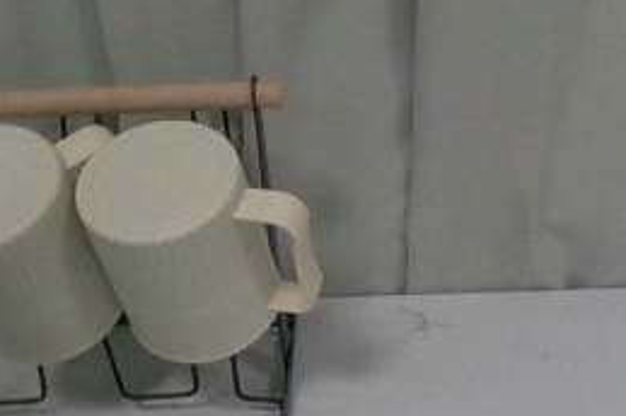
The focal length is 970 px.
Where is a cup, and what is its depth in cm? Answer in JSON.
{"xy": [172, 211], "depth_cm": 41.6}
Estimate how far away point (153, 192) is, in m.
0.422
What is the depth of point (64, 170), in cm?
43.0
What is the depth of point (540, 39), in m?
0.519
